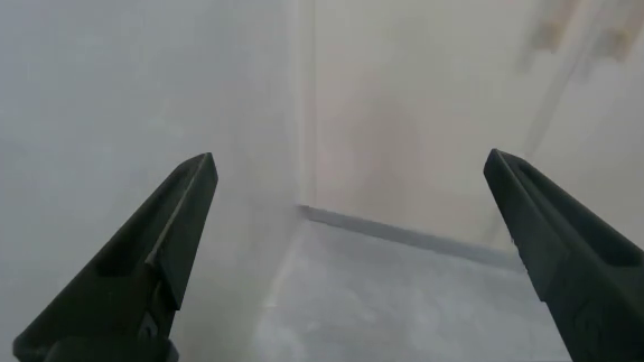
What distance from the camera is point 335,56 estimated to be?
628mm

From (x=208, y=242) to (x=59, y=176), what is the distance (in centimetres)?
26.3

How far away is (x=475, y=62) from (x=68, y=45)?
52.7 centimetres

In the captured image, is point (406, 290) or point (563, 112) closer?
point (563, 112)

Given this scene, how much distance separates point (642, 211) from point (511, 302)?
0.333 meters

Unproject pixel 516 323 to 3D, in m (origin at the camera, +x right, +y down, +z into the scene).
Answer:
(0.436, 0.319, 0.805)

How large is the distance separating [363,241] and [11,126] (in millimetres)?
814

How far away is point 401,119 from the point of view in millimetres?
665

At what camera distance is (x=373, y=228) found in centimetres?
95.9

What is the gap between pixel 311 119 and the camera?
2.384ft

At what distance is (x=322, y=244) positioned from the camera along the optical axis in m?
0.961

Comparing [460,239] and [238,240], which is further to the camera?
[460,239]

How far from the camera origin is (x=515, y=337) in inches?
30.76

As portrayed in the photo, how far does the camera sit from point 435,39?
560 millimetres

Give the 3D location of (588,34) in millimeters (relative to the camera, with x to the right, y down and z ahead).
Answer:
(370, -204, 493)

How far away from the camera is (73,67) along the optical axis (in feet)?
0.925

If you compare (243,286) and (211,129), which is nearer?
(211,129)

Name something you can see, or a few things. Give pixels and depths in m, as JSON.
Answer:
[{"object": "grey floor", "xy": [417, 309], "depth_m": 0.829}]
